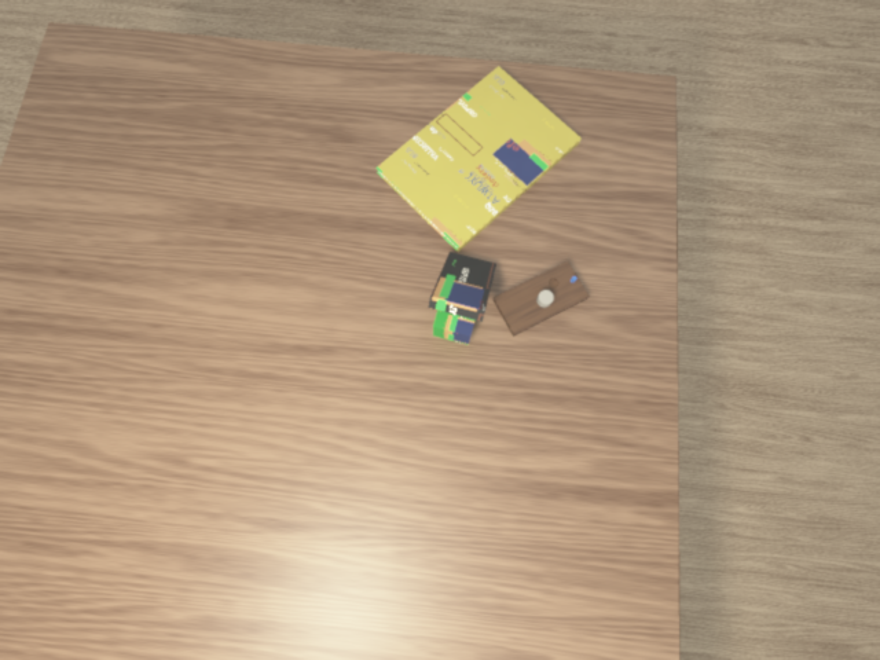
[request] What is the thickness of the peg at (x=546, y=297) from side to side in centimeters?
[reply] 1.7
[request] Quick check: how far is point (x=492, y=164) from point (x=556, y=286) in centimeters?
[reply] 17.2
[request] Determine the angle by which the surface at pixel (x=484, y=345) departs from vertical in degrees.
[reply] 90
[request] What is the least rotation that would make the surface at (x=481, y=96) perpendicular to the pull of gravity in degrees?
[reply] 0
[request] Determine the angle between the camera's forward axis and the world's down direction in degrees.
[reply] 14
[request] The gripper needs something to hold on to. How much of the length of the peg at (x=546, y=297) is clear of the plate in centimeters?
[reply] 1.2
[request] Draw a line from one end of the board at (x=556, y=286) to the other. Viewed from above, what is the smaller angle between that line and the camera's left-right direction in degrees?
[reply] 27
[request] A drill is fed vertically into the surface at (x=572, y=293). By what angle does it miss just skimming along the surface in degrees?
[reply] 89
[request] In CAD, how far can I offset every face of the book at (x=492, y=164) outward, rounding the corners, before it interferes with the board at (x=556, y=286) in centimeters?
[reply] 7.2
